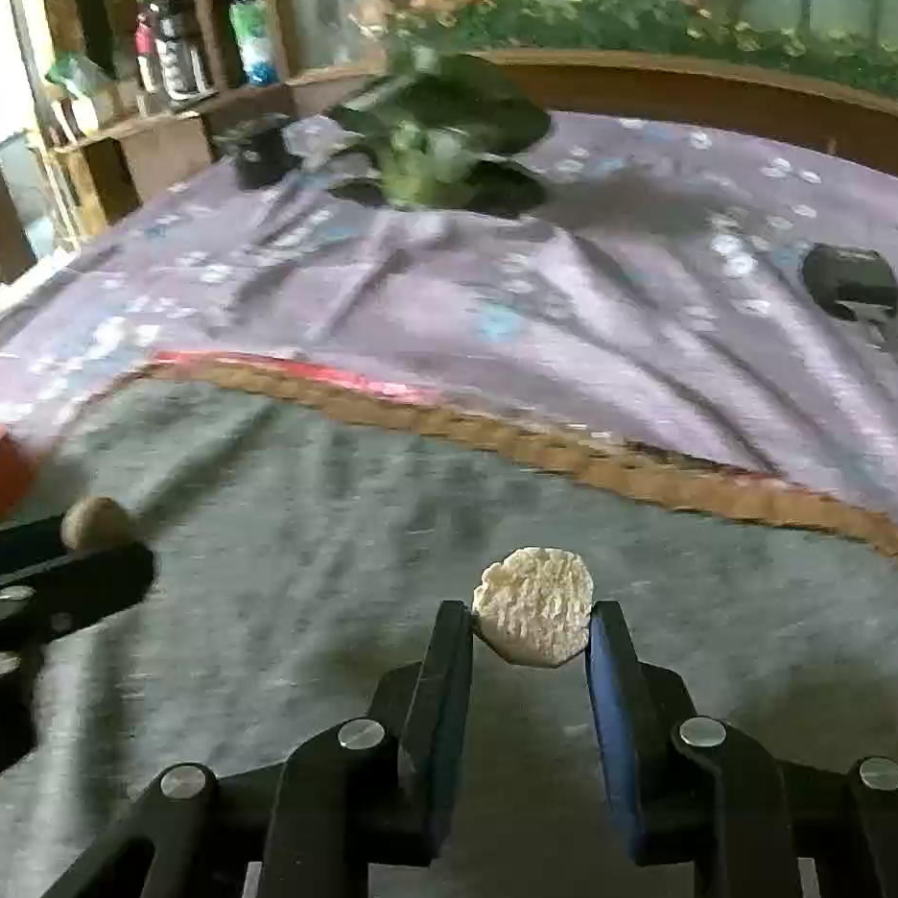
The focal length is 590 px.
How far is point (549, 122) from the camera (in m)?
0.343
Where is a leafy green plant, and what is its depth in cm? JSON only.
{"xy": [440, 125], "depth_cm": 32.2}
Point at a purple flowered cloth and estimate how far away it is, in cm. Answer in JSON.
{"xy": [648, 307], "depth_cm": 27.8}
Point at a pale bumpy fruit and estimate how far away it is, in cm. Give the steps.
Position in the image: (531, 597)
Edges: (473, 602), (590, 611)
Apparent size = sqrt((590 - 473)**2 + (611 - 602)**2) = 117 px
Actual size ~ 2.4 cm
Depth = focal length * actual size / apparent size = 590 * 2.4 / 117 = 12.1 cm
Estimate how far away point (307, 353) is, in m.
0.266
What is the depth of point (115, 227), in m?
0.455
